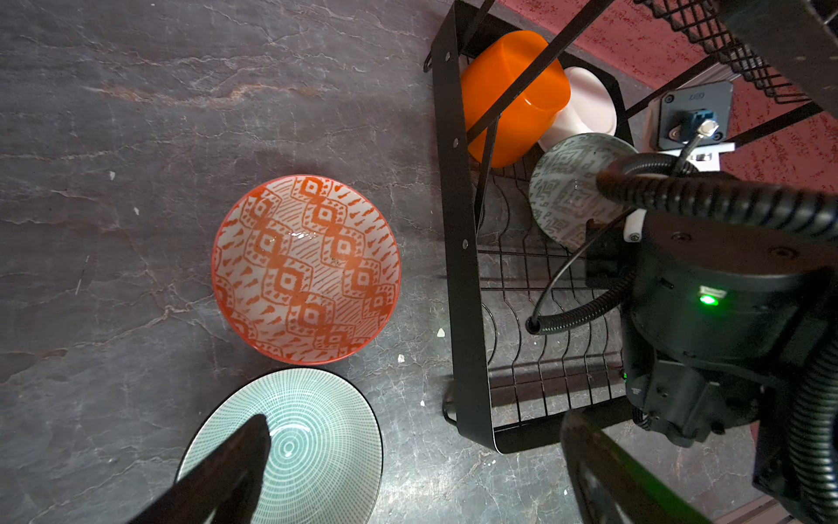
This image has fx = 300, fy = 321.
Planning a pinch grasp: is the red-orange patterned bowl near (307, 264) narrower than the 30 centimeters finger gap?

yes

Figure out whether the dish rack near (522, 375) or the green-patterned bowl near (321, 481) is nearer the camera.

the green-patterned bowl

